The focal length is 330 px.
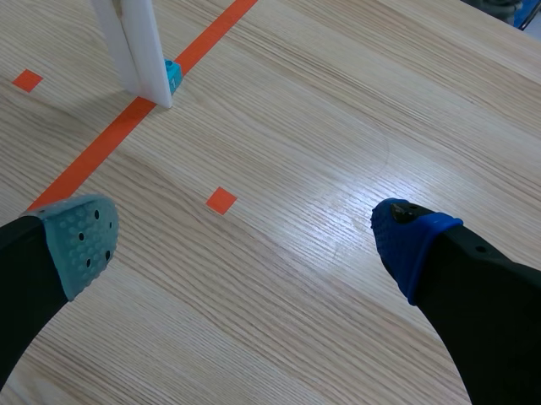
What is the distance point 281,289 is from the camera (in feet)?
0.892

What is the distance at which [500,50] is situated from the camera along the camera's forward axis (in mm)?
410

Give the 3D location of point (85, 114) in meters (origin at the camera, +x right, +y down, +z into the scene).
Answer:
(-0.176, -0.081, 0.303)

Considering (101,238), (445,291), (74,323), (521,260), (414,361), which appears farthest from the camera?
(521,260)

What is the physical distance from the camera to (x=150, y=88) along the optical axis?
300mm

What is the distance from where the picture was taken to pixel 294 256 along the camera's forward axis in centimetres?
28.4

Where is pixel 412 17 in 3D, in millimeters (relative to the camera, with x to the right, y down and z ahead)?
(173, -232, 411)

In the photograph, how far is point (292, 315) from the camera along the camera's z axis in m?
0.266

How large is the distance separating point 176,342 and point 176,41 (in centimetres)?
29.5

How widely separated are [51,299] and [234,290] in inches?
7.27

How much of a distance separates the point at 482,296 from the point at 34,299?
0.357ft

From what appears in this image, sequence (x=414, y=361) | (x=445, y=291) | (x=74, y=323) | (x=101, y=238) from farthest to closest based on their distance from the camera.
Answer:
(x=414, y=361) > (x=74, y=323) > (x=101, y=238) > (x=445, y=291)

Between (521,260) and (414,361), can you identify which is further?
(521,260)

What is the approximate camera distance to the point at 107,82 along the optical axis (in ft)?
1.048

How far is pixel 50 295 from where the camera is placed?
89 mm

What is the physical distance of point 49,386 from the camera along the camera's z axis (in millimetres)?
226

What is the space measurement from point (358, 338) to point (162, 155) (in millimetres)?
231

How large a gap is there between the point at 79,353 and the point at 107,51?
0.281m

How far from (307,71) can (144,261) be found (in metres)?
0.253

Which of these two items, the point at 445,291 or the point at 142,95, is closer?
the point at 445,291

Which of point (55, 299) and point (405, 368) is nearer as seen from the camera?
point (55, 299)

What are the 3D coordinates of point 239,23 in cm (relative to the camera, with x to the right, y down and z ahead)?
(-4.1, -20.0, 36.9)

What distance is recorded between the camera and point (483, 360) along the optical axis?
72 millimetres
